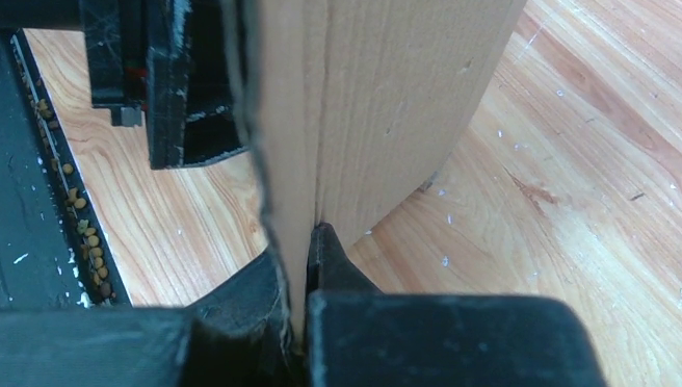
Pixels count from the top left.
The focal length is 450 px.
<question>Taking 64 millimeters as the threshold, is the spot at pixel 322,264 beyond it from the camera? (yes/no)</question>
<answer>yes</answer>
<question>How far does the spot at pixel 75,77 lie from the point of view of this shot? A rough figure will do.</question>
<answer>283 millimeters</answer>
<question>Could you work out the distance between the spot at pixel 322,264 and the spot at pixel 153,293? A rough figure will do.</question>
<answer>163 millimeters</answer>
